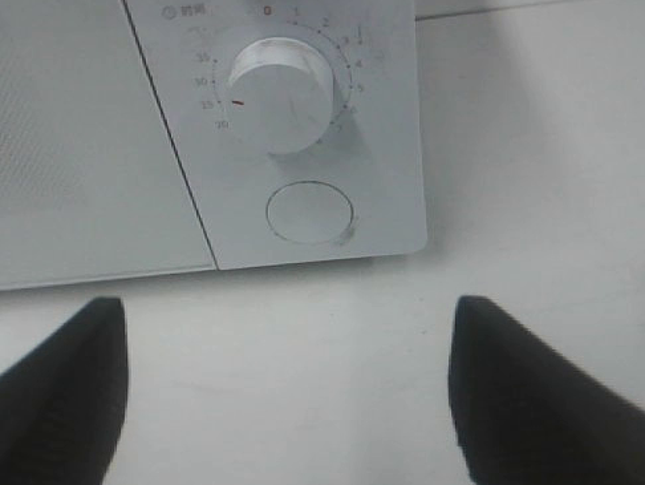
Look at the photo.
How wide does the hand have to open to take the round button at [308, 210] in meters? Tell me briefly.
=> Maybe 0.03 m.
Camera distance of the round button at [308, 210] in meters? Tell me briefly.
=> I'd say 0.27 m.
